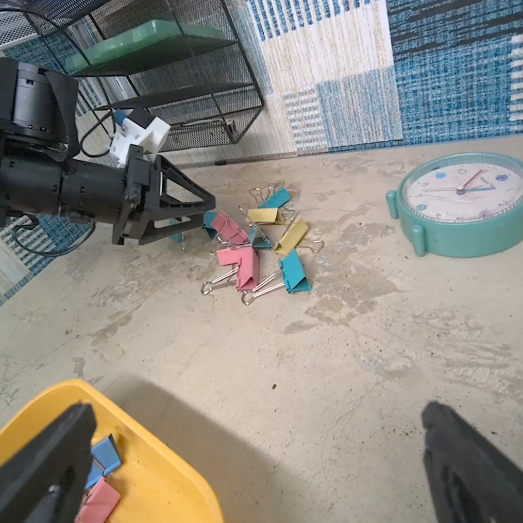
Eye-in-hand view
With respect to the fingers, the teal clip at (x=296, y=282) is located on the right.
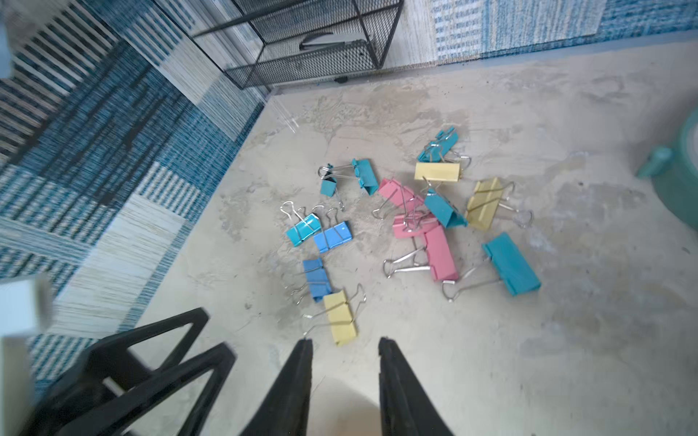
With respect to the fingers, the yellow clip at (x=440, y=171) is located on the right.
